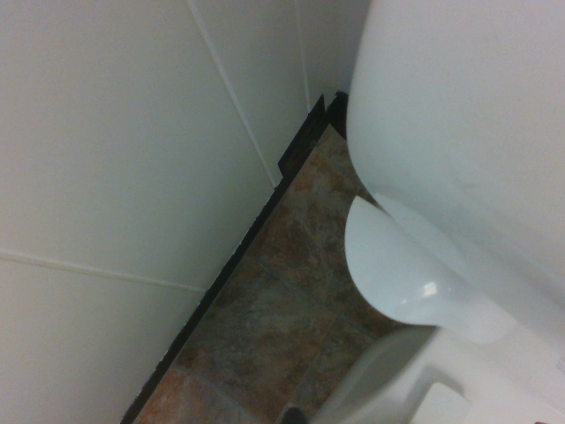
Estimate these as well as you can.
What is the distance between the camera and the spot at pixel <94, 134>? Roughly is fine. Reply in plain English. 12 inches.
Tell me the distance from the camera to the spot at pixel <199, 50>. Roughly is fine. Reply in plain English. Its depth is about 14 inches.
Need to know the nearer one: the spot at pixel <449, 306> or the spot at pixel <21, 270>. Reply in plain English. It's the spot at pixel <449, 306>.
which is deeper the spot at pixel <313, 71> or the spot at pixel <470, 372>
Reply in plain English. The spot at pixel <313, 71>, it's more distant.
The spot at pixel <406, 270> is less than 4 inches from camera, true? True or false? False
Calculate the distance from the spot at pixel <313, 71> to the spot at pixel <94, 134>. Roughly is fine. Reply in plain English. I'd say 13 inches.
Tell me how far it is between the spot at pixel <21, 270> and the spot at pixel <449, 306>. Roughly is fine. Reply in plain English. I'd say 10 inches.
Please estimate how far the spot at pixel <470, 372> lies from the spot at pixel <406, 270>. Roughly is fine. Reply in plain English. Approximately 11 inches.
